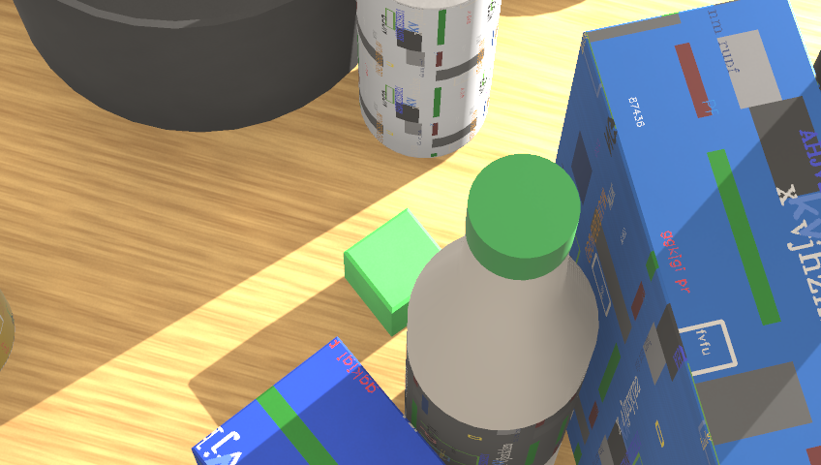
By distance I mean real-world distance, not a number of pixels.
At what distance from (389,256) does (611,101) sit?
0.200 metres

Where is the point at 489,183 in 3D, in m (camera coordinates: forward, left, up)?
(0.481, -0.021, 0.013)

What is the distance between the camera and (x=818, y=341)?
18.81 inches

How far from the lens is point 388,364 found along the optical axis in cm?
70.3

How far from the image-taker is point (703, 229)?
1.604 ft

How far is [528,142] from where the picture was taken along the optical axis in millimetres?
738

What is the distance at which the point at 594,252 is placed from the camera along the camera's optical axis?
22.18 inches

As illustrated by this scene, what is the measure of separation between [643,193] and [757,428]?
7.1 centimetres

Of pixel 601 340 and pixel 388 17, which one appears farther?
pixel 388 17

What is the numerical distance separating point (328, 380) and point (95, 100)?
7.26 inches

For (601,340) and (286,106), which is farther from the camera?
(286,106)

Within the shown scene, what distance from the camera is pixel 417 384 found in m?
0.582

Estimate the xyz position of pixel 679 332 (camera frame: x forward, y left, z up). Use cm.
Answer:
(47.8, -7.1, -2.7)

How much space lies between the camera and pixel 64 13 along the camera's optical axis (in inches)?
26.02

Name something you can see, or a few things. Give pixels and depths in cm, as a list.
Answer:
- bottle [502, 323]: 52.1 cm

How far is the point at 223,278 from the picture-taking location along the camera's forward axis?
2.347 ft

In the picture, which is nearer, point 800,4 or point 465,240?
point 465,240

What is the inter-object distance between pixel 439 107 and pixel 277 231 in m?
0.087
